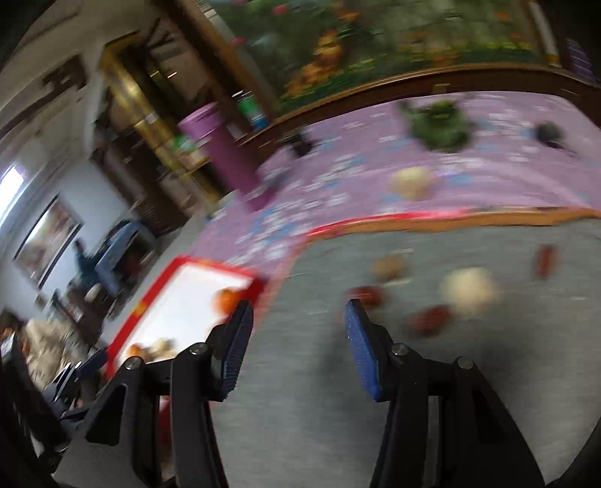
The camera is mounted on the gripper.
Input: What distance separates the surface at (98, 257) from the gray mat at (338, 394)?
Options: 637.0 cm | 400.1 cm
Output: 400.1 cm
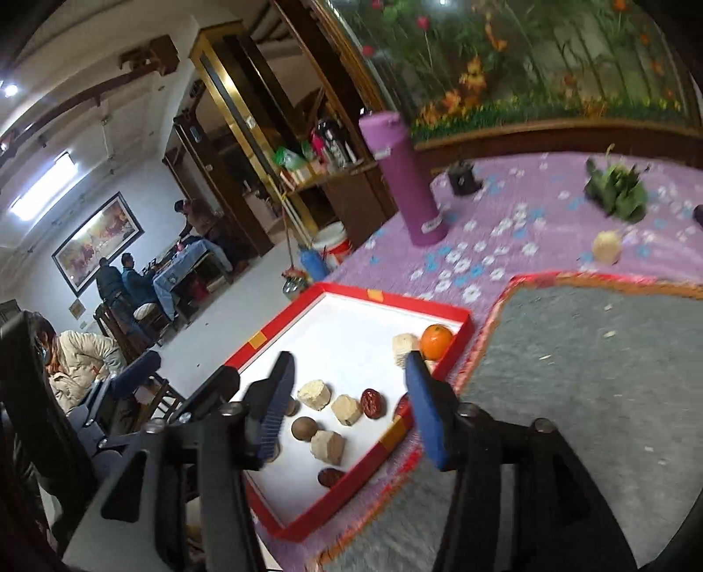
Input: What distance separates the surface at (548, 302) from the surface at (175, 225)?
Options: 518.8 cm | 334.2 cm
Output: 518.8 cm
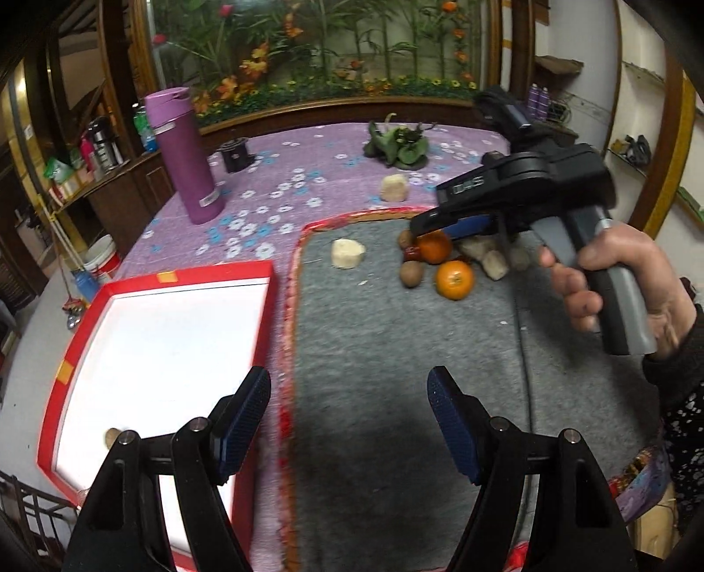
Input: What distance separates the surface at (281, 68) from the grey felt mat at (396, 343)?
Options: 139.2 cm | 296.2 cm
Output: 139.2 cm
